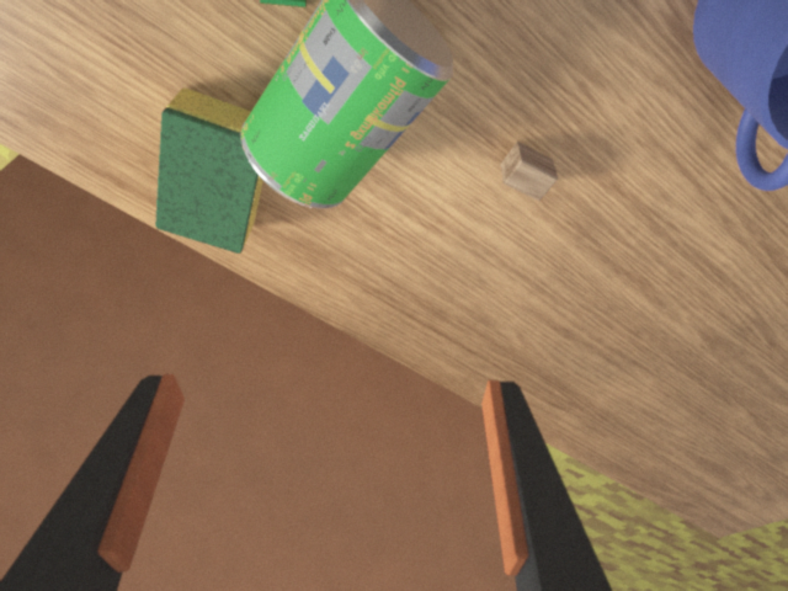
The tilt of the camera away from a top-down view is 44°.
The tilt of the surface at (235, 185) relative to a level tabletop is 0°.
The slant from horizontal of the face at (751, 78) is 90°.
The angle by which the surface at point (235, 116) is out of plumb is 0°.
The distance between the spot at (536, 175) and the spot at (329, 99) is 14.4 cm.
